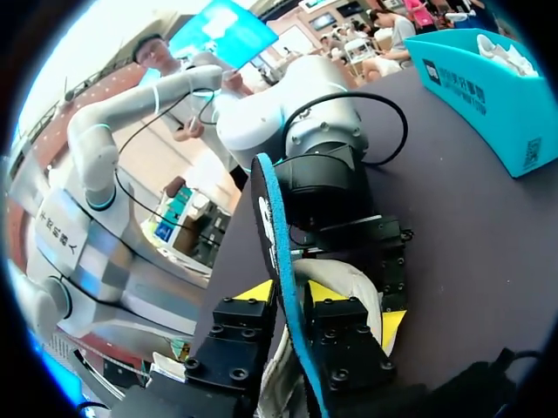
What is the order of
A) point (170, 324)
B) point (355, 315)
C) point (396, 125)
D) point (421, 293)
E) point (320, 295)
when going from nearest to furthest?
point (355, 315), point (320, 295), point (421, 293), point (396, 125), point (170, 324)

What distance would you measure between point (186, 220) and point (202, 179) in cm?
101.2

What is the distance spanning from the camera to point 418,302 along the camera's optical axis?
0.445ft

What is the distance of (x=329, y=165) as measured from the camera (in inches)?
4.57

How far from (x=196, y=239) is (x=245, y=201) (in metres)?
1.686

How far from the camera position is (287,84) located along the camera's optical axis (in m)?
0.211

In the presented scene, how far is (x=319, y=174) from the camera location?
112mm

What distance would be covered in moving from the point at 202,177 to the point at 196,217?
1003mm

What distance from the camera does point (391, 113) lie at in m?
0.325

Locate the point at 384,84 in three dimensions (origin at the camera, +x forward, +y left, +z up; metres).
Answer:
(0.422, -0.300, 0.414)

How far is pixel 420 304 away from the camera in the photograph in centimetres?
13.3

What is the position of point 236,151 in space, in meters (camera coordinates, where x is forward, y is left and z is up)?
(0.248, 0.079, 0.092)

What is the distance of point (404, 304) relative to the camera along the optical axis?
4.24 inches

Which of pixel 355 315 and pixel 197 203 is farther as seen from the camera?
pixel 197 203

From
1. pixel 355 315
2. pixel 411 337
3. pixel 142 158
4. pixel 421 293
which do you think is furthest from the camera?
pixel 142 158

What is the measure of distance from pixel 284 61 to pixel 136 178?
14.874 feet

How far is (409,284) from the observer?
15.4 cm

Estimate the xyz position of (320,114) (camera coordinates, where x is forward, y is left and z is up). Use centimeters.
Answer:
(16.2, -2.9, 9.9)

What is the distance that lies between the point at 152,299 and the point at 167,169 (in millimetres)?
2452

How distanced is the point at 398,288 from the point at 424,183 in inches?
6.46

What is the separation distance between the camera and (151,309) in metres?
0.465

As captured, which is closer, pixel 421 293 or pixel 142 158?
pixel 421 293

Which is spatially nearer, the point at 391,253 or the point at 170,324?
the point at 391,253
